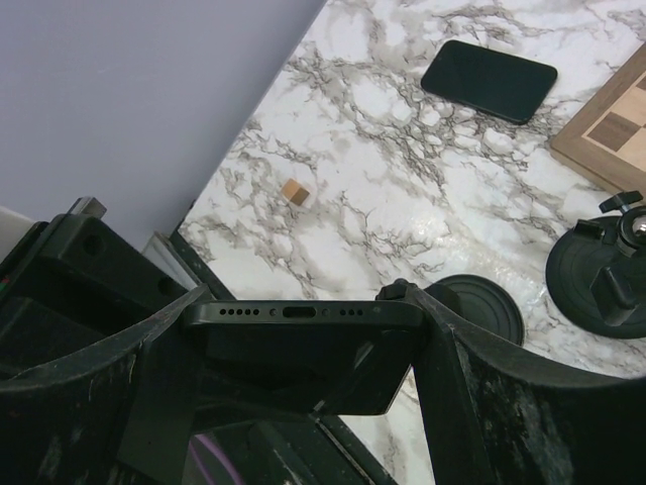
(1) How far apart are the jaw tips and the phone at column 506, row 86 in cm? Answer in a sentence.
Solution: The Euclidean distance from the gripper fingertips to the phone at column 506, row 86 is 42.2cm.
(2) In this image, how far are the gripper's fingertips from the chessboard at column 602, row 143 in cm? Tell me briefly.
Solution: The distance separating the chessboard from the fingertips is 36.8cm.
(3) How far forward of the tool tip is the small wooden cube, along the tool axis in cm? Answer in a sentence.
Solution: In the gripper's forward direction, the gap from the tips to the small wooden cube measures 33.2cm.
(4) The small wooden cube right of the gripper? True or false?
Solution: False.
